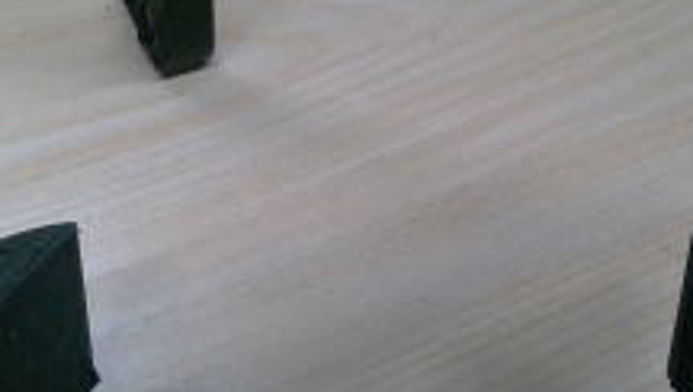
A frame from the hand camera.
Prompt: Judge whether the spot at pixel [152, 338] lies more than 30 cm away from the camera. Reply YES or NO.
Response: NO

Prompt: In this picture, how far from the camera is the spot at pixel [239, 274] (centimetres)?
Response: Its depth is about 12.4 cm.

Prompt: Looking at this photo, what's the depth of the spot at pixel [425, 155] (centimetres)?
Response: I'd say 14.4 cm.

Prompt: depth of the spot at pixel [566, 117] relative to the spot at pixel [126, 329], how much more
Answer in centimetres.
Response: 3.9 cm farther.

